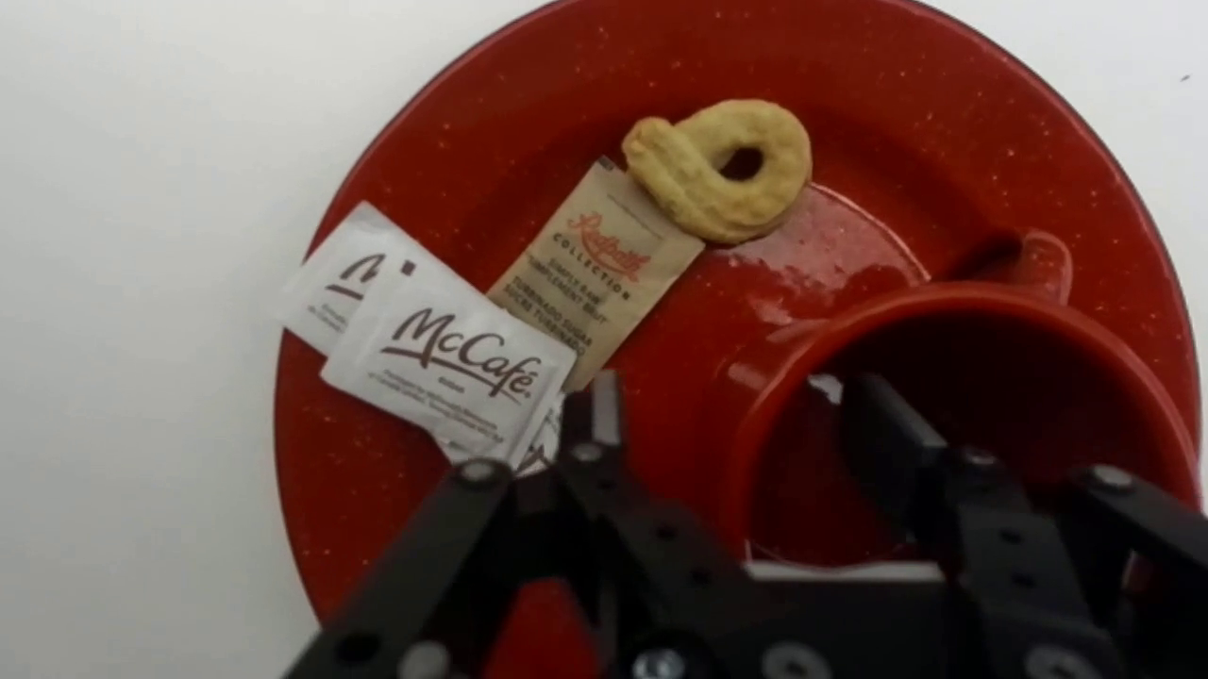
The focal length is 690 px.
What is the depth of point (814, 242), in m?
0.22
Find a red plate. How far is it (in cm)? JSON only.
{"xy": [963, 161], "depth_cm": 20.2}
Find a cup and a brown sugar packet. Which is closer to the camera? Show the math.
Cup: pixel (1030, 385), depth ≈ 16.5 cm
Brown sugar packet: pixel (610, 253), depth ≈ 21.8 cm
Depths: 16.5 < 21.8
Closer to the camera: cup
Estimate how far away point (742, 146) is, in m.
0.20
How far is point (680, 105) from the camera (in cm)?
21.1
